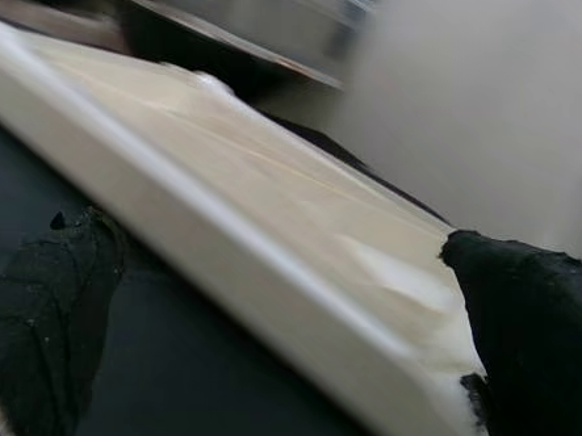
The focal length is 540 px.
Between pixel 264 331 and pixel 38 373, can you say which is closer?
pixel 38 373

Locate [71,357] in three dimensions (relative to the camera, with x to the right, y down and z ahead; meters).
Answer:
(-0.030, 0.019, 0.073)

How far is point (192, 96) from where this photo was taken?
1.713ft

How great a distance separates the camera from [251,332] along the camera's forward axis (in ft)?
0.812

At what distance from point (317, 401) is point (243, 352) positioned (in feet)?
0.120

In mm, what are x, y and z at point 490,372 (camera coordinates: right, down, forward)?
(33, 25, 92)

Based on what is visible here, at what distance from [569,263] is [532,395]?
2.0 cm

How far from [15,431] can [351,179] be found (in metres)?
0.423

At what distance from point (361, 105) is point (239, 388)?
2.332 feet

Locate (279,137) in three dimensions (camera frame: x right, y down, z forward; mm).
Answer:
(-12, -76, 499)

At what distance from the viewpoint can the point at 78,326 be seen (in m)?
0.075

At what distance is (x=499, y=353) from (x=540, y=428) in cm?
1.3

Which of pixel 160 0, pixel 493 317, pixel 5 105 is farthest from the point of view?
pixel 160 0

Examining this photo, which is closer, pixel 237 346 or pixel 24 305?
pixel 24 305

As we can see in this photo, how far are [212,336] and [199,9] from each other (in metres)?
0.671

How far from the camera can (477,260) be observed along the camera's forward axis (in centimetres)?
9.7

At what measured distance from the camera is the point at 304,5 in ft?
2.563

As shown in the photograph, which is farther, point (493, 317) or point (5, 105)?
point (5, 105)

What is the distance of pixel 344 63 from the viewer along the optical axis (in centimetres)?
88.1

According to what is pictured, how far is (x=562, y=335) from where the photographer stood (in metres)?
0.074

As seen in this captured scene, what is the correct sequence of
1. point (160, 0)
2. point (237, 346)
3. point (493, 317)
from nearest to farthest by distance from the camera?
point (493, 317)
point (237, 346)
point (160, 0)

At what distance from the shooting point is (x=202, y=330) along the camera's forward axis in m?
0.234

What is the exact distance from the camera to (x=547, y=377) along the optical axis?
0.077 metres
